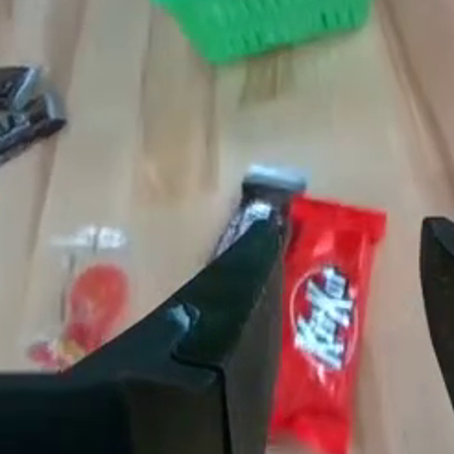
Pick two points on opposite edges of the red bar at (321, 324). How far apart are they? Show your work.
Physical size ≈ 8.9 cm
Opposite edges: (302, 446), (340, 204)
Size in the image = √((340 - 302)² + (446 - 204)²) = 245 px
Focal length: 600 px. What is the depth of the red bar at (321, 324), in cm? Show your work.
Distance from the camera = focal length × physical size / size in the image = 600 × 8.9 / 245 = 21.8 cm
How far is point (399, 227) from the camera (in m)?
0.242
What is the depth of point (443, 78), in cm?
28.8
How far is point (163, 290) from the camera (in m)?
0.244
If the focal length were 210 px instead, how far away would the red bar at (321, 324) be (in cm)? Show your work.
Distance from the camera = focal length × physical size / size in the image = 210 × 8.9 / 245 = 7.6 cm
